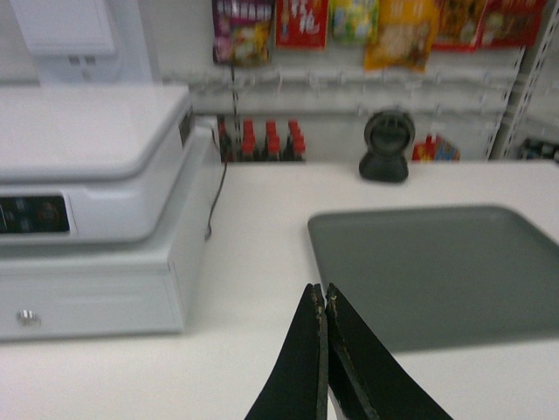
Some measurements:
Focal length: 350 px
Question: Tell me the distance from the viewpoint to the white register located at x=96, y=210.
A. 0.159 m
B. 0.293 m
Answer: B

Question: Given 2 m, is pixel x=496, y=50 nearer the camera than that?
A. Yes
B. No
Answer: A

